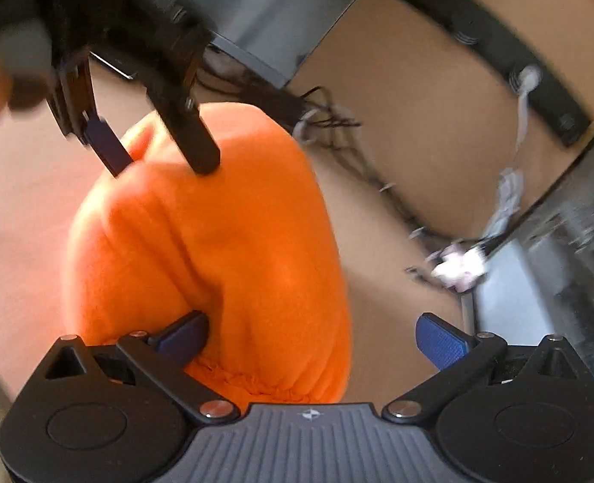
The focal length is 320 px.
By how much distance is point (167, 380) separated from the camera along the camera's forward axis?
2.63 inches

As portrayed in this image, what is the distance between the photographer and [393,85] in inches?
17.29

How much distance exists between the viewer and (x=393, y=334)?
0.954 ft

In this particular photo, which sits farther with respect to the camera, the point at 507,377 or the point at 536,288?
the point at 536,288

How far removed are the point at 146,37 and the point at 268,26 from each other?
11.00 inches

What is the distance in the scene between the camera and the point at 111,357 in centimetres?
7.7

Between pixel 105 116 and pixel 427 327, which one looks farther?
pixel 105 116

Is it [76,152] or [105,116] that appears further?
[105,116]

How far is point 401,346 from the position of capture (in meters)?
0.28

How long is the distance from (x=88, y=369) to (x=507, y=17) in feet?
1.91

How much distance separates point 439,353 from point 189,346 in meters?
0.09

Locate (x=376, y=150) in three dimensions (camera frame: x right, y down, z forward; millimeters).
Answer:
(126, -145, 491)

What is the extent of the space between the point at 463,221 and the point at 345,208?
227 mm

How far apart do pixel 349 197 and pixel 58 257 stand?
1.187 feet

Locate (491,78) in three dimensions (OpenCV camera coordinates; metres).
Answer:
(0.292, -0.249, 0.377)

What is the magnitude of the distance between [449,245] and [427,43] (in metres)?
0.32

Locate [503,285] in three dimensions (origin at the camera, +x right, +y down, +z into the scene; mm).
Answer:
(263, 56, 348)

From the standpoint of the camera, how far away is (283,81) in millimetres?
319

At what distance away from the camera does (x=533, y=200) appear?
1.372 ft

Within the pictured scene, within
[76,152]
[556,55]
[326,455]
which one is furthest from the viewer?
[556,55]

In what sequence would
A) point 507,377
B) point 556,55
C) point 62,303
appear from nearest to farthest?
point 507,377 < point 62,303 < point 556,55

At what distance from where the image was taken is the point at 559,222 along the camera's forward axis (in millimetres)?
306

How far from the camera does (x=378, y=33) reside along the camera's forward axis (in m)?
0.41
